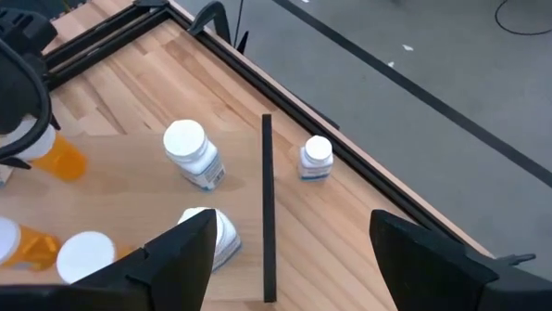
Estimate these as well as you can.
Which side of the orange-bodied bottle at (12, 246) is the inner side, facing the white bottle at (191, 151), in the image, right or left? right
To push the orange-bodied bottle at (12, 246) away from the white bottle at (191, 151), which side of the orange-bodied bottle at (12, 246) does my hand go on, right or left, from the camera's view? right
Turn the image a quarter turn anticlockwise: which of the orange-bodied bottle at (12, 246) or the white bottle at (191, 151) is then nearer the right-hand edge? the orange-bodied bottle
